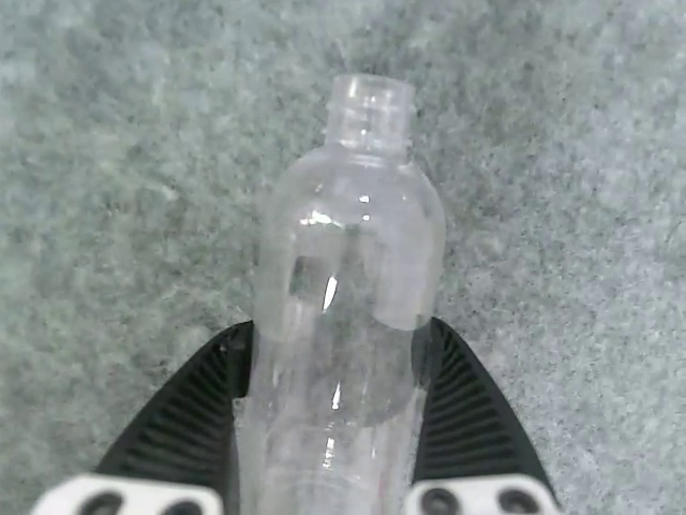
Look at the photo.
point column 228, row 190 camera depth: 12.2 centimetres
sensor-to-point column 651, row 338 distance: 16.3 centimetres
farther object (point column 445, row 299 | point column 597, row 457): point column 597, row 457
farther from camera (point column 113, row 474 vs point column 498, row 172): point column 498, row 172
true distance point column 228, row 190 to point column 398, row 291: 5.0 centimetres
lens-to-point column 398, row 291 distance: 12.6 centimetres
